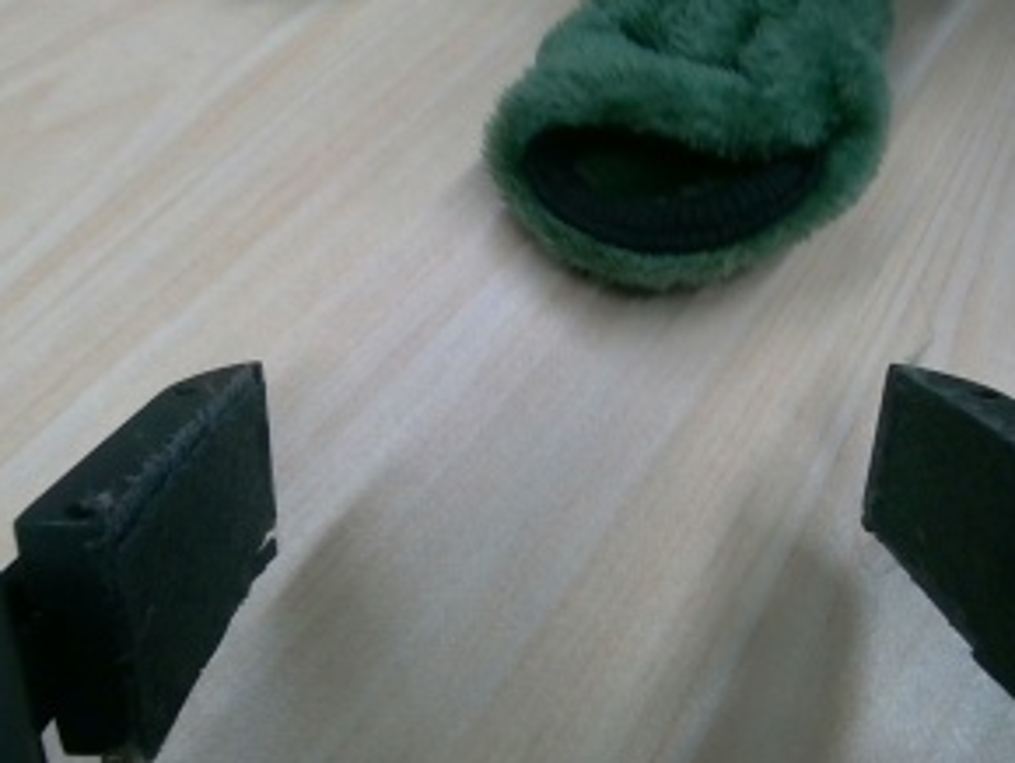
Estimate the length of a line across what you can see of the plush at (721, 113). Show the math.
True size: about 6.1 cm
Edge pixels: (495, 113), (887, 113)
Apparent size = 887 - 495 = 392 px
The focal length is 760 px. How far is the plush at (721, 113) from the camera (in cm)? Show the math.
Distance from the camera = focal length * true size / apparent size = 760 * 6.1 / 392 = 11.8 cm
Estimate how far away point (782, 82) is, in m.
0.116
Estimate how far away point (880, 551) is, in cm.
10.7
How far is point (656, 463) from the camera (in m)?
0.115
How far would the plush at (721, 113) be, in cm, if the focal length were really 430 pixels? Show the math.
Distance from the camera = focal length * true size / apparent size = 430 * 6.1 / 392 = 6.7 cm
